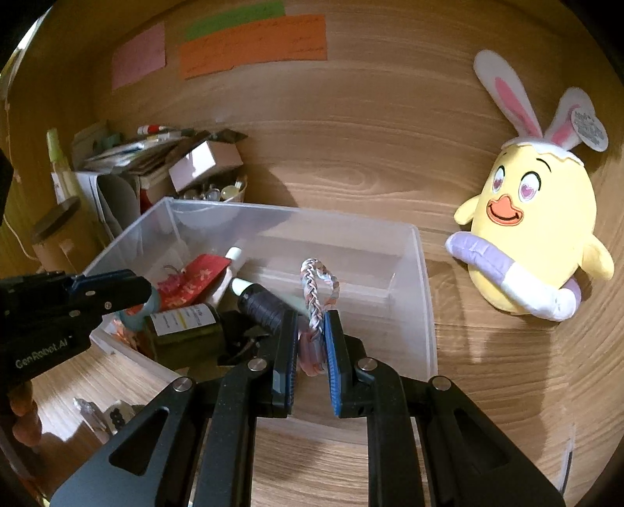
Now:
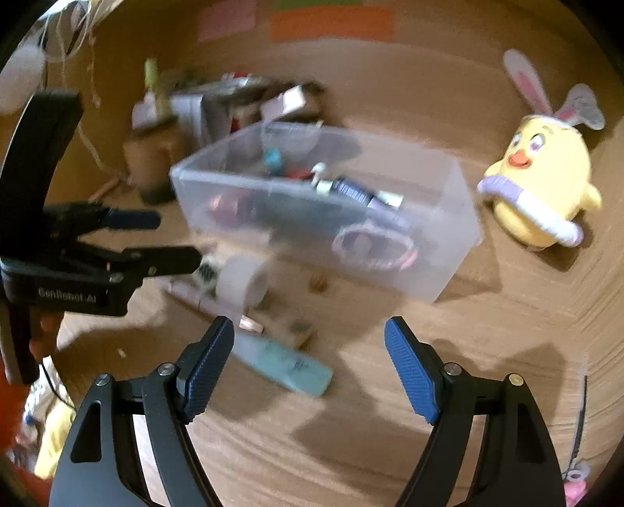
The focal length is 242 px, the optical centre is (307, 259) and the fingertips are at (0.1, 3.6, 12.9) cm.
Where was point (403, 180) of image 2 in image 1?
[347, 247]
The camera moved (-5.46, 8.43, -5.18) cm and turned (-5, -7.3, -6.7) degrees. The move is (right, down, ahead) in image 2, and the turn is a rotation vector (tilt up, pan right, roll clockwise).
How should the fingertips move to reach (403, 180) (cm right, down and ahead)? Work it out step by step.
Same point in image 1: (347, 247)
Lens distortion: too large to triangulate
Depth ≈ 26.9 cm
Right of the camera ≈ 11.8 cm
Down from the camera ≈ -9.7 cm
From the fingertips = (right, down, depth) - fingertips = (11.8, -9.7, 26.9) - (0.1, 3.6, 12.9) = (11.7, -13.3, 14.0) cm
Between the fingers? no
